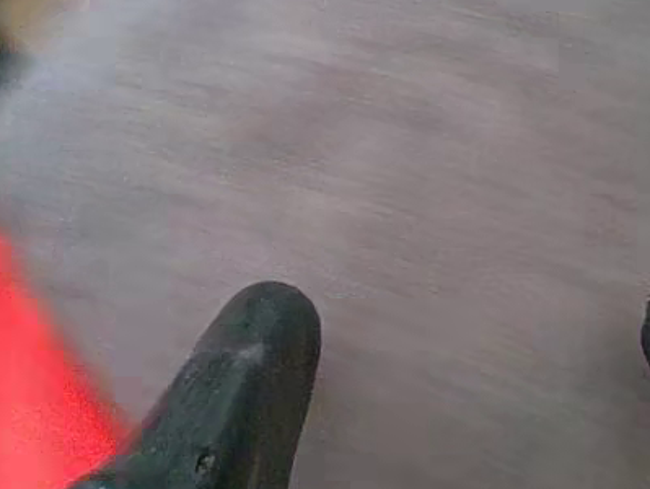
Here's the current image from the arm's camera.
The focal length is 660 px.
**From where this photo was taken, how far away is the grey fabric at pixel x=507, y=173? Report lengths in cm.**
13.5 cm

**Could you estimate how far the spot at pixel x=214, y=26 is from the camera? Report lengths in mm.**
172 mm

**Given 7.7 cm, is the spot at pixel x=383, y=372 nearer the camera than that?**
No

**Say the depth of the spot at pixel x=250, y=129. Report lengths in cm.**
15.1 cm

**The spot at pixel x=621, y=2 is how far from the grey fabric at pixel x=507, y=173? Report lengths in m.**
0.058 m

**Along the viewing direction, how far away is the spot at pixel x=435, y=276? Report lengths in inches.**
5.0 in

